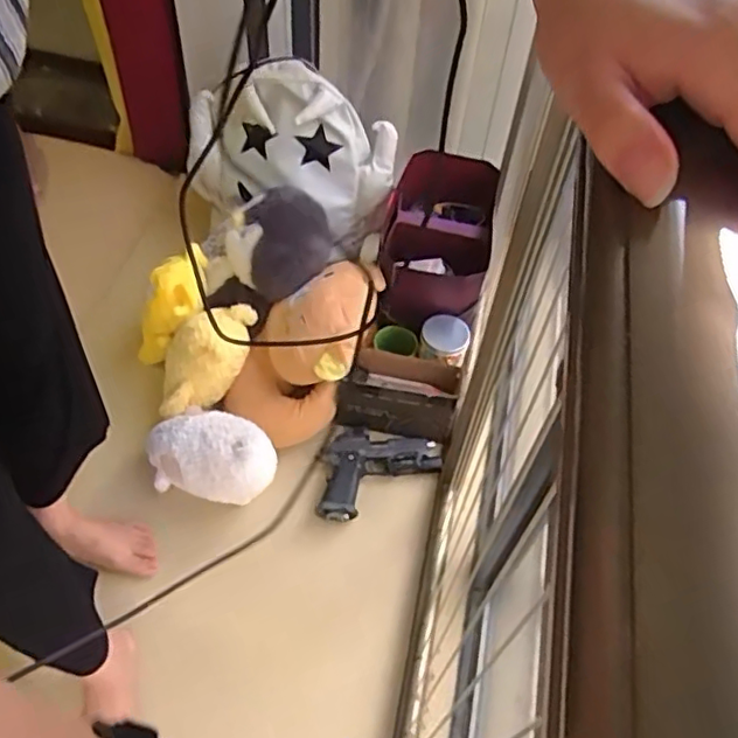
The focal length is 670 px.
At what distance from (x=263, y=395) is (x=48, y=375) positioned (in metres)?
0.418

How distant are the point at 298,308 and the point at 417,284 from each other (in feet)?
0.707

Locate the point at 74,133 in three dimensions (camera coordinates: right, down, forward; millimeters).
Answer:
(-794, -632, 1840)

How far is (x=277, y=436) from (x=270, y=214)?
377mm

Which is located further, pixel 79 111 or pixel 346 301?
pixel 79 111

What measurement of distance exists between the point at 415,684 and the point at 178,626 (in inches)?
13.70

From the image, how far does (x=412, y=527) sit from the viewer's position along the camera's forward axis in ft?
3.577

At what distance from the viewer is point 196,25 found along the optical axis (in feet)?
4.384

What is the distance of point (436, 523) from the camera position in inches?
42.78

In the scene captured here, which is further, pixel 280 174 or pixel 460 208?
pixel 460 208

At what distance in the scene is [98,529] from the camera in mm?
1008

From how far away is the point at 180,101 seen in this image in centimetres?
149.4

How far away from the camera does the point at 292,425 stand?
45.48 inches

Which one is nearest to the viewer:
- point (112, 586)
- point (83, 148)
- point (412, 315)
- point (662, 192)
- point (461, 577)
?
point (662, 192)

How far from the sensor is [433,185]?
1.410 meters

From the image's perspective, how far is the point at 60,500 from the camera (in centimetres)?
98.8

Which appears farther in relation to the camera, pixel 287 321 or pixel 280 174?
pixel 280 174

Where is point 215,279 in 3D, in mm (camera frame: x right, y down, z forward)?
(-270, -156, 1187)

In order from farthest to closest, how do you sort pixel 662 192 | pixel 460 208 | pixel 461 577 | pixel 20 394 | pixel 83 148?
pixel 83 148 → pixel 460 208 → pixel 461 577 → pixel 20 394 → pixel 662 192

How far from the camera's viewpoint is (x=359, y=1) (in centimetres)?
176.2

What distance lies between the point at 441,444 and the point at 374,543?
0.218m

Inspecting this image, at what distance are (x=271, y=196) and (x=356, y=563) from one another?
624mm

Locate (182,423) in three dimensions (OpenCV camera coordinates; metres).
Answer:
(-0.300, 0.088, 1.078)
